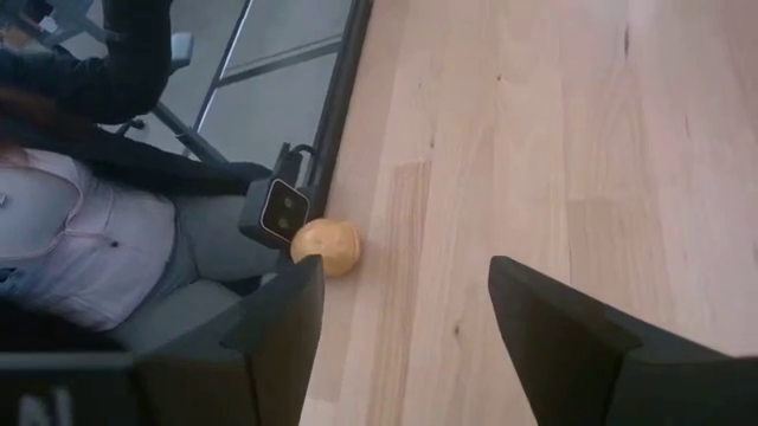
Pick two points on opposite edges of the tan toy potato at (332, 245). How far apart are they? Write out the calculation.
Real span: about 4.8 cm
Edges: (300, 231), (358, 258)
Apparent span = sqrt((358 - 300)^2 + (258 - 231)^2) = 64 px
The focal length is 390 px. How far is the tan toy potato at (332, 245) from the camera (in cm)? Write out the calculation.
Distance = focal length * real span / apparent span = 390 * 4.8 / 64 = 29.2 cm
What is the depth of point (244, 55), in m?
2.545
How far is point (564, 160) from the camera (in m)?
0.257
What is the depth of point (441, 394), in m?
0.230
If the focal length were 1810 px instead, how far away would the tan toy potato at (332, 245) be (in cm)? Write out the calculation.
Distance = focal length * real span / apparent span = 1810 * 4.8 / 64 = 135.8 cm
